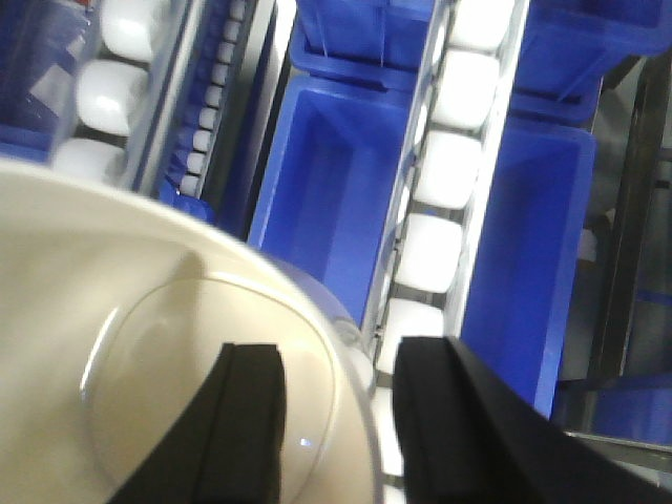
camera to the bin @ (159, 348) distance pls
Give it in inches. approximately 7.5 inches
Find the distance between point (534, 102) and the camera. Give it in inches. approximately 23.6 inches
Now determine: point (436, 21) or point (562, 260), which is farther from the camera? point (562, 260)
